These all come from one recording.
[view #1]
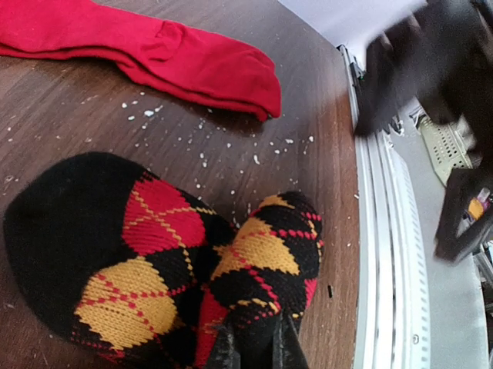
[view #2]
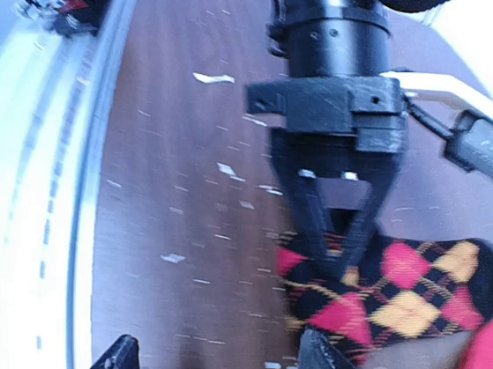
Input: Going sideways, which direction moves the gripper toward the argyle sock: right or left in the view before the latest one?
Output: left
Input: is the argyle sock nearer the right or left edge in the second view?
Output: right
